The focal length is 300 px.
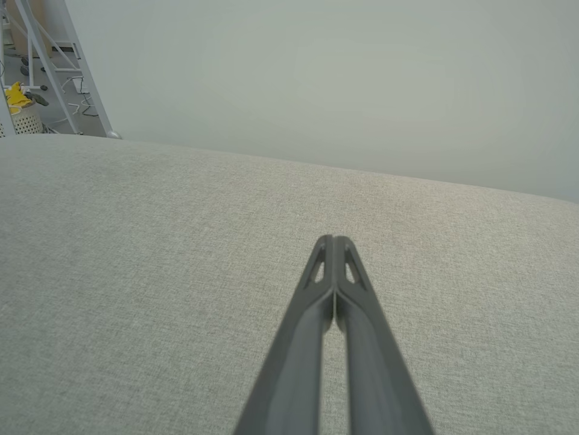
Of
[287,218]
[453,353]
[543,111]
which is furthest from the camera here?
[543,111]

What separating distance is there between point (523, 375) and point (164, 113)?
2.664 feet

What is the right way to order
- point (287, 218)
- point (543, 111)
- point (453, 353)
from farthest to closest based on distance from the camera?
point (543, 111)
point (287, 218)
point (453, 353)

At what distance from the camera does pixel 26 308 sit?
25.7 centimetres

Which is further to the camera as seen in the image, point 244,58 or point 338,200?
point 244,58

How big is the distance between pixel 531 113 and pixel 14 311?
0.739 m

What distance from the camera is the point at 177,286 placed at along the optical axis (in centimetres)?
26.6

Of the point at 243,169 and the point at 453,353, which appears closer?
the point at 453,353

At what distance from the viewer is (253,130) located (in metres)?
0.693

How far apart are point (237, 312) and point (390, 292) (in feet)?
0.425

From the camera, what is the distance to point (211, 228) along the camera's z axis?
0.323 metres

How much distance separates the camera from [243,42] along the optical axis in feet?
1.908

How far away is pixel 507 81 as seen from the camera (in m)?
0.465

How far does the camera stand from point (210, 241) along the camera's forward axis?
0.308 metres

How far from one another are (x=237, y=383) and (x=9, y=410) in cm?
14.8

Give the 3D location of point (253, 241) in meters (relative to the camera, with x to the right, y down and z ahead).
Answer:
(-0.035, 0.024, 0.306)

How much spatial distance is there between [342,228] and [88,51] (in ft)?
2.470

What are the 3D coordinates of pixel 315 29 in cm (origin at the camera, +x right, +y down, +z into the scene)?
(4.6, -33.5, 52.4)

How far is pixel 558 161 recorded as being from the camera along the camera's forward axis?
1.667 feet

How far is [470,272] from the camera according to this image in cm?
26.9

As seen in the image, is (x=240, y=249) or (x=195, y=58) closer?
(x=240, y=249)

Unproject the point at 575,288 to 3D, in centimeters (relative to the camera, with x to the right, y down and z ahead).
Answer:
(27.7, 6.9, 25.4)

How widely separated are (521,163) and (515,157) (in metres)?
0.018
